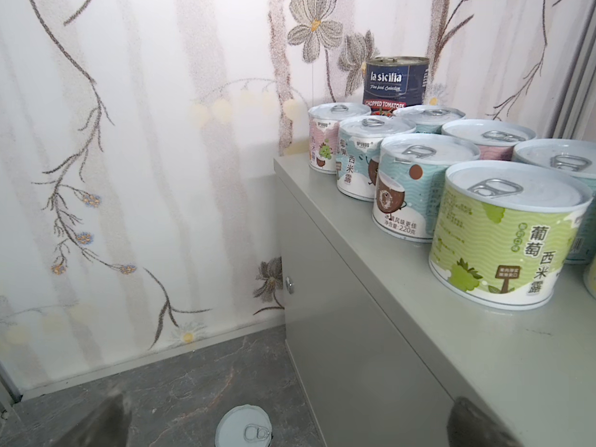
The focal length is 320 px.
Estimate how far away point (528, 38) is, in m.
0.637
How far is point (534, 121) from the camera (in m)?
0.735
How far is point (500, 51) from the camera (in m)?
0.630
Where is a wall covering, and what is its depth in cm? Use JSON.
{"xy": [72, 94], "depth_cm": 43.3}
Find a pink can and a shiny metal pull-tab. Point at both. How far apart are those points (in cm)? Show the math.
Pink can: at (245, 428), depth ≈ 43.0 cm
Shiny metal pull-tab: at (492, 188), depth ≈ 19.2 cm
Offset across the image ≈ 32.8 cm
Depth offset = 43.0 - 19.2 = 23.8 cm
Total distance = √(offset across the image² + depth offset²) = √(32.8² + 23.8²) = 40.5 cm
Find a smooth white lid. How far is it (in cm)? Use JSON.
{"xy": [550, 192], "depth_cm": 18.6}
